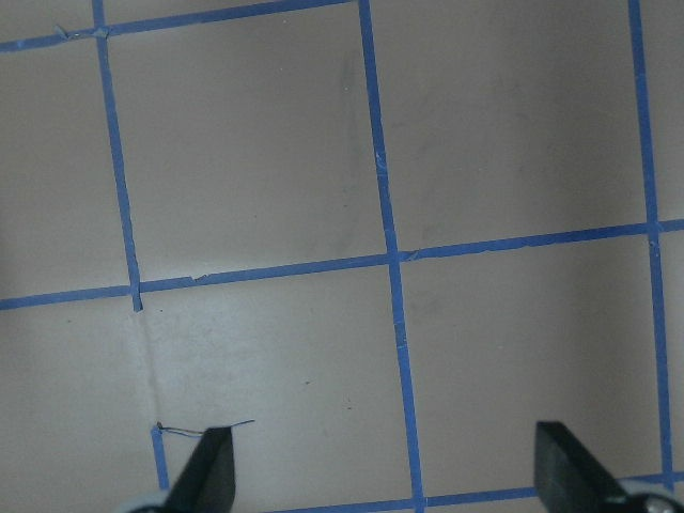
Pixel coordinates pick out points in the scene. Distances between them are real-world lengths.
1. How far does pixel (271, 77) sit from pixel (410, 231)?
19.0 cm
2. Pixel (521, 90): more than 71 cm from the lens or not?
no
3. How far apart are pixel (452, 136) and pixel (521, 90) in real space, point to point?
7.3 cm
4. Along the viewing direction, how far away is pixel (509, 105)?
44.8 cm
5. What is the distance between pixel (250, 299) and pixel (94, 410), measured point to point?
19.1 cm
